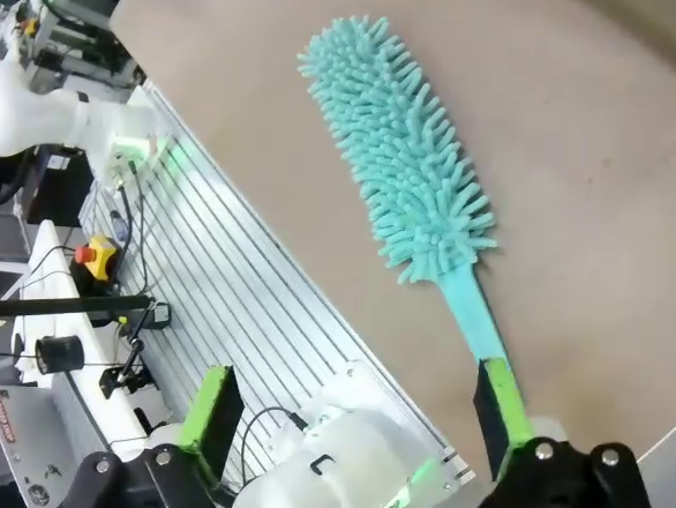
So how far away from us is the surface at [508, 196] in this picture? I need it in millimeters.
356 millimeters
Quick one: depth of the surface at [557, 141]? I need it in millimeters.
333 millimeters
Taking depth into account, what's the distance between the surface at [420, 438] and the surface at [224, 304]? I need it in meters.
0.401 meters
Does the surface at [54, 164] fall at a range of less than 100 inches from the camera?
yes
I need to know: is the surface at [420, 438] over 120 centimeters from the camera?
no
